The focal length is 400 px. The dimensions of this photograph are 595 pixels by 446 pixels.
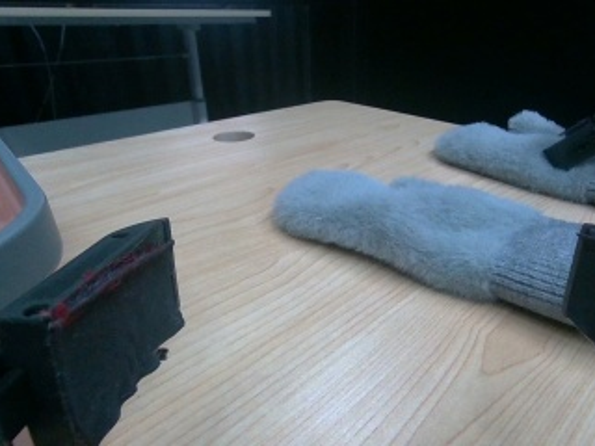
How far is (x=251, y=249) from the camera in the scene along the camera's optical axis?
25.8 cm

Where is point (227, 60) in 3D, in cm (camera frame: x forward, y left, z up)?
(155.2, 26.1, 61.9)

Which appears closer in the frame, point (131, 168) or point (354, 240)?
point (354, 240)

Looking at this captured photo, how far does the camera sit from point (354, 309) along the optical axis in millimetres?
201

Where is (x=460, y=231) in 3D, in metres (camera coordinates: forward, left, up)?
(0.223, -0.093, -0.005)

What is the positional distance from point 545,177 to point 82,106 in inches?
57.03

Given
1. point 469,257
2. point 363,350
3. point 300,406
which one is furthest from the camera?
point 469,257

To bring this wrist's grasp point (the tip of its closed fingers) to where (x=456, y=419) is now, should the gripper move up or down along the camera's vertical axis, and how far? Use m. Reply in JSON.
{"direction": "down", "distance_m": 0.066}

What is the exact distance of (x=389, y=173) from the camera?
37.1 centimetres

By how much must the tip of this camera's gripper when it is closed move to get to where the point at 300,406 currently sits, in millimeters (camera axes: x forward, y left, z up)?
(42, 19, -63)

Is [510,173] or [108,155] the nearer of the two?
[510,173]

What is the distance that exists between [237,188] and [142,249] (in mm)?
272

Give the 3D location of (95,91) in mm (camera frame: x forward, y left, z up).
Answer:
(1400, 671, 439)

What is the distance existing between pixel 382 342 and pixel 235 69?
154.8 centimetres

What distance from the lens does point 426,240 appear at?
21.5cm

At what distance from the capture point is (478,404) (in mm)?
148

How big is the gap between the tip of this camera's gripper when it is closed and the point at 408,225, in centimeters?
11.8

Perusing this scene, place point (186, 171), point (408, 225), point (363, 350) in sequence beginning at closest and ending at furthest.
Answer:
point (363, 350) < point (408, 225) < point (186, 171)

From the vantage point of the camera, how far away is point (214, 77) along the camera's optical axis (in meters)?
1.600

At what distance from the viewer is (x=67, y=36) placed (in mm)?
1299

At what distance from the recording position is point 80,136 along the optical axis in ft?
4.632

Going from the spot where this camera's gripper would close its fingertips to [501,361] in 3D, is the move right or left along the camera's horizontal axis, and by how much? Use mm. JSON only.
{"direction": "right", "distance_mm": 67}

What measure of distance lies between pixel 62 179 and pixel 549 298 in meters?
0.394

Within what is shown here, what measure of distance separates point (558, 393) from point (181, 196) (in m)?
0.287

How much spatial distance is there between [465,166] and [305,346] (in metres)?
0.271

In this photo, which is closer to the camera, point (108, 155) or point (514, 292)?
point (514, 292)

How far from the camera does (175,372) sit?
0.171 meters
